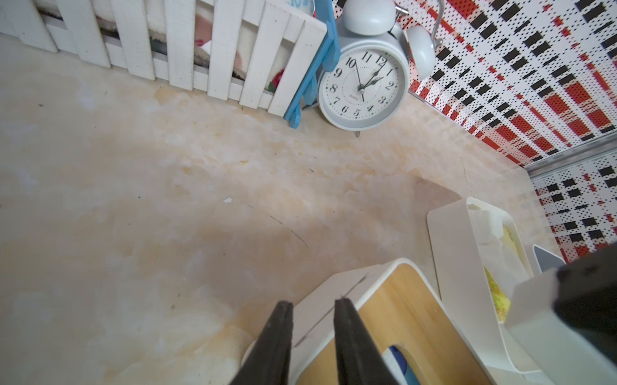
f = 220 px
the surface at [208, 336] depth:
15.4 cm
more distant: the surface at [295, 332] or the surface at [181, 210]:
the surface at [181, 210]
depth reading for the surface at [531, 254]:
32.4 cm
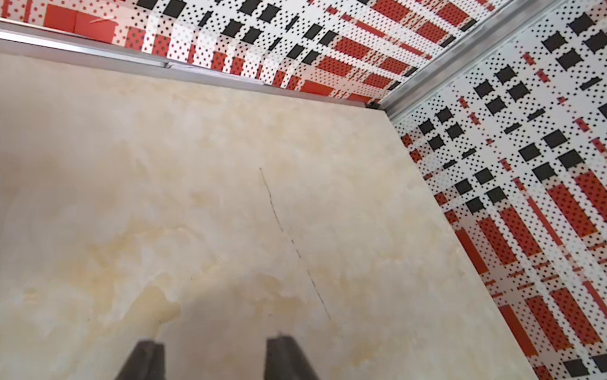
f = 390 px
the surface at [255, 362] depth:
30.4 cm
more distant: the surface at [158, 156] or the surface at [490, 281]:
the surface at [490, 281]
depth reading for the surface at [116, 3]:
33.6 cm
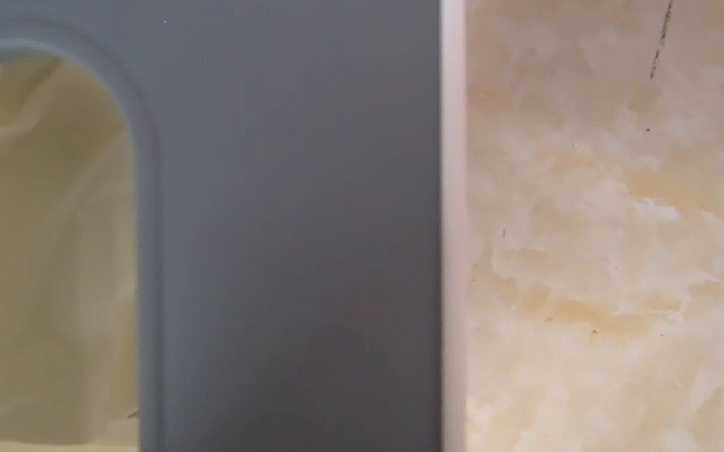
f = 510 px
the surface at [210, 85] depth:
6.6 cm
more distant: the surface at [325, 66] or the surface at [653, 361]:
the surface at [653, 361]
depth reading for the surface at [643, 78]:
20.1 cm
